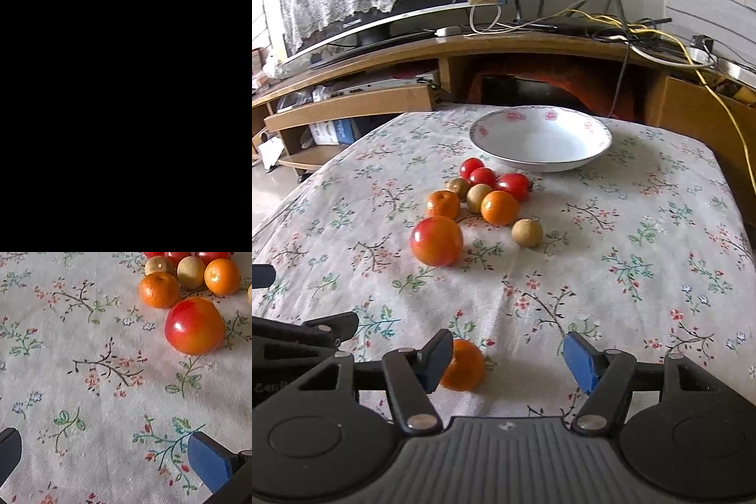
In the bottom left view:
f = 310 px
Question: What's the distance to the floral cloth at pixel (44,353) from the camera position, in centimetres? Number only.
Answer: 25.1

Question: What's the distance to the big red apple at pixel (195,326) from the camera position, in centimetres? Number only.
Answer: 20.4

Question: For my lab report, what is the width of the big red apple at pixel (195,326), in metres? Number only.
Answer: 0.043

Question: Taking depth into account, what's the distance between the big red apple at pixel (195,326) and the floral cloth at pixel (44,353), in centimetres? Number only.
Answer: 12.1

